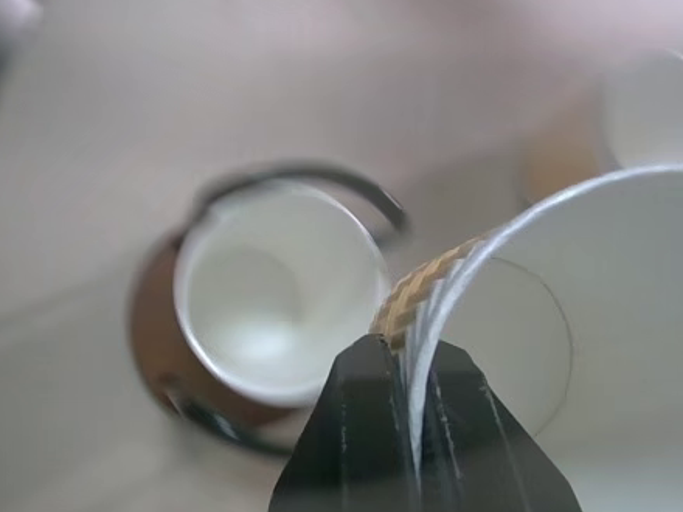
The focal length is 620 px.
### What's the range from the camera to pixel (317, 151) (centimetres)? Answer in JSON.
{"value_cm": 31.0}

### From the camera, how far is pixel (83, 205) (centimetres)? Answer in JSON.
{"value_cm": 27.0}

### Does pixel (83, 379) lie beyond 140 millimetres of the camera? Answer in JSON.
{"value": true}

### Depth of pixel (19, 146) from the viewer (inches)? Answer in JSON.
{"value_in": 10.5}

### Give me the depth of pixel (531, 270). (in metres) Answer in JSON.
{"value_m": 0.142}

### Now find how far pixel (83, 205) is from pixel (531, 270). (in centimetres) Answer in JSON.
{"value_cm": 20.5}

